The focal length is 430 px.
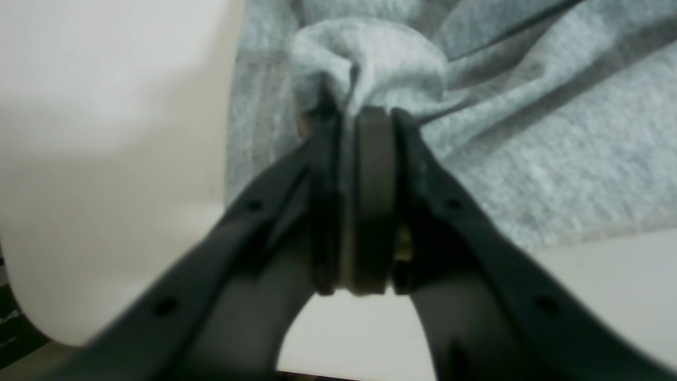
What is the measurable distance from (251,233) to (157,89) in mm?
204

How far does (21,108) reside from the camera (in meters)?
0.304

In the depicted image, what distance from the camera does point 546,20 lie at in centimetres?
14.4

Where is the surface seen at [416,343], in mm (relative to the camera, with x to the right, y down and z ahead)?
(38, 74, 212)

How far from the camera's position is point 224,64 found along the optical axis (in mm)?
226

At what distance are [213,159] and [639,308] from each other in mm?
210

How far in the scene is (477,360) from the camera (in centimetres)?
7.2

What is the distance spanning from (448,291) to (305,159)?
1.66 inches

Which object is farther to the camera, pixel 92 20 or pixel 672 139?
pixel 92 20

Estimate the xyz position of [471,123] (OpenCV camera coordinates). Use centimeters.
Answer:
(4.8, -2.4, 15.2)

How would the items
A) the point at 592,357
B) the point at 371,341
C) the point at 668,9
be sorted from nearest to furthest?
the point at 592,357 → the point at 668,9 → the point at 371,341

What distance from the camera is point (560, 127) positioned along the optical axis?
14.4 centimetres

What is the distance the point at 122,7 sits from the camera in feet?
0.816

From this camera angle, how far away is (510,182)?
5.99 inches

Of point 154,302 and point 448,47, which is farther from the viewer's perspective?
point 448,47

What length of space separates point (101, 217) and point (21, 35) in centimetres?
13.3

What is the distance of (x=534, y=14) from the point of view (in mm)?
145

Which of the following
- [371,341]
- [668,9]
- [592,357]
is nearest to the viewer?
[592,357]

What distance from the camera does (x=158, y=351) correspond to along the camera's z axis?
5.7 centimetres

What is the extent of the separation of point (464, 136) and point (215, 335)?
0.383ft

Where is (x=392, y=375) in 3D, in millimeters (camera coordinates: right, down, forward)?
(27, 92, 222)

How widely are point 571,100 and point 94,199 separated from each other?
0.927 ft

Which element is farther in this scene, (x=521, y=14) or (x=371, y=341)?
(x=371, y=341)
